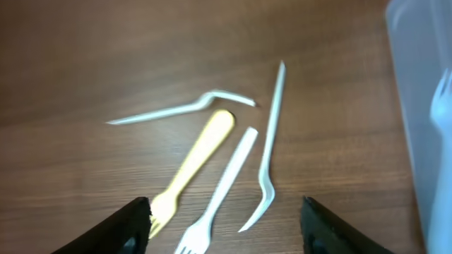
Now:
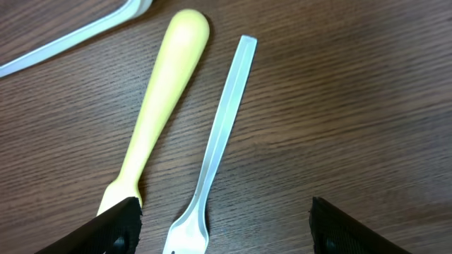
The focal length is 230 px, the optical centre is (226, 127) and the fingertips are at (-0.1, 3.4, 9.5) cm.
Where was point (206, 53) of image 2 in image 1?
[231, 132]
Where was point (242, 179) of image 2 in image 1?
[236, 208]
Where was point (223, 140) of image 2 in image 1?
[230, 182]
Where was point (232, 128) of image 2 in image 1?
[236, 175]
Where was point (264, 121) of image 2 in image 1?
[254, 175]
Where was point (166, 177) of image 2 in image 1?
[193, 197]
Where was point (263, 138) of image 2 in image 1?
[252, 185]
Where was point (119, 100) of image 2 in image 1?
[179, 148]
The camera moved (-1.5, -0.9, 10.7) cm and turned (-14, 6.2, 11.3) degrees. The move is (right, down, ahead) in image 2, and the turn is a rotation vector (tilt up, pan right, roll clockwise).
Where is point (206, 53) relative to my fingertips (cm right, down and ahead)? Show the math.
In image 1: (231, 132)
Lens distortion: small
With the camera's turn undone = (231, 132) rotated by (14, -6.2, -11.3) degrees = (201, 77)
Disparity in y = 77 - 53 = 24 px
Pixels from centre = 77 - 127 = -50 px
Depth = (focal length · move down - pixels from centre · move ahead) / disparity = (230 · (-0.9) - (-50) · 10.7) / 24 = (-207 - (-535)) / 24 = 328 / 24 = 13.7 cm
Right of the camera = (x - centre x) · depth / focal length = (206 - 226) · 13.7 / 230 = -1.2 cm
Down from the camera = (y - centre y) · depth / focal length = (53 - 127) · 13.7 / 230 = -4.4 cm
From the fingertips = (right, down, depth) - fingertips = (-1.2, -4.4, 13.7) - (-0.1, 3.4, 9.5) = (-1.1, -7.8, 4.2) cm
Between the fingers? no
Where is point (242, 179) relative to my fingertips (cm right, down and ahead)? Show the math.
In image 1: (236, 208)
Lens distortion: small
With the camera's turn undone = (236, 208) rotated by (14, -6.2, -11.3) degrees = (221, 148)
Disparity in y = 148 - 179 = -31 px
Pixels from centre = 148 - 127 = 21 px
Depth = (focal length · move down - pixels from centre · move ahead) / disparity = (230 · (-0.9) - 21 · 10.7) / (-31) = (-207 - 224.7) / (-31) = -431.7 / (-31) = 13.9 cm
Right of the camera = (x - centre x) · depth / focal length = (242 - 226) · 13.9 / 230 = 1.0 cm
Down from the camera = (y - centre y) · depth / focal length = (179 - 127) · 13.9 / 230 = 3.1 cm
From the fingertips = (right, down, depth) - fingertips = (1.0, 3.1, 13.9) - (-0.1, 3.4, 9.5) = (1.1, -0.3, 4.4) cm
Between the fingers? no
